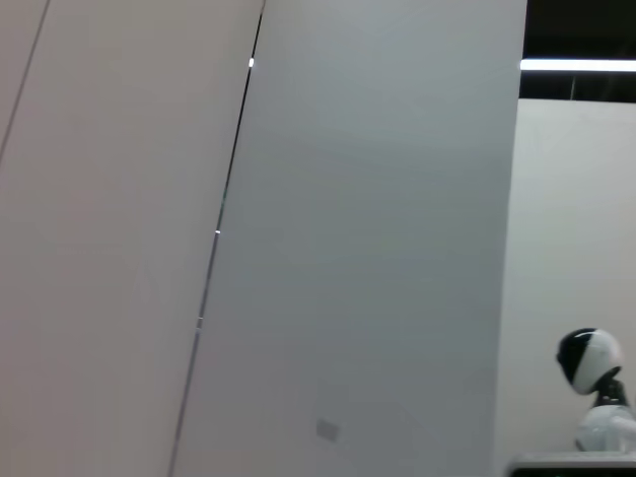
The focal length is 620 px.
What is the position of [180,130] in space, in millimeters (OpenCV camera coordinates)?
(-172, -135, 769)

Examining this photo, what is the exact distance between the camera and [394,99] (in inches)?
35.94

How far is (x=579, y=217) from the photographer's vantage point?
271.0 centimetres

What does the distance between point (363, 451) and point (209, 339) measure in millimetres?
253

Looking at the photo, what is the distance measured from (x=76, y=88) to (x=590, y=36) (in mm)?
3898

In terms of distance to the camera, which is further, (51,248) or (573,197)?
(573,197)

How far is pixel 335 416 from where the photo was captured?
78.6cm

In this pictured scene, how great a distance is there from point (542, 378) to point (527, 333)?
0.183m

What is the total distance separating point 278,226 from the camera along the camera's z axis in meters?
0.879

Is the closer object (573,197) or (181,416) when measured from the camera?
(181,416)

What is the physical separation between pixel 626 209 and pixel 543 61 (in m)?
1.609

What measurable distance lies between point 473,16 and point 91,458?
78.1 centimetres

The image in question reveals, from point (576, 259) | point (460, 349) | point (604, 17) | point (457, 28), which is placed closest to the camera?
point (460, 349)

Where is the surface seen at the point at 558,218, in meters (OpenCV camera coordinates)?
(1.044, -0.086, 2.720)

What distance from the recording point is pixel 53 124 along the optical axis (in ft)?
1.813

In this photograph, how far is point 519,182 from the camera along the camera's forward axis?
2802 millimetres

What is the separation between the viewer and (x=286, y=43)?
97.4 cm

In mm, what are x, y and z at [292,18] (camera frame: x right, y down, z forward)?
(-40, -348, 985)

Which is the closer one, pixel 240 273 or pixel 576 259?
pixel 240 273

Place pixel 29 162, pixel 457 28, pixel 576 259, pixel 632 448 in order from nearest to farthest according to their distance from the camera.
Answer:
pixel 29 162 < pixel 457 28 < pixel 632 448 < pixel 576 259

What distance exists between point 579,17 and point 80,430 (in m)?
3.873

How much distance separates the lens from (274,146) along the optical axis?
36.28 inches

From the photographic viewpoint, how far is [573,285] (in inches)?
102.29
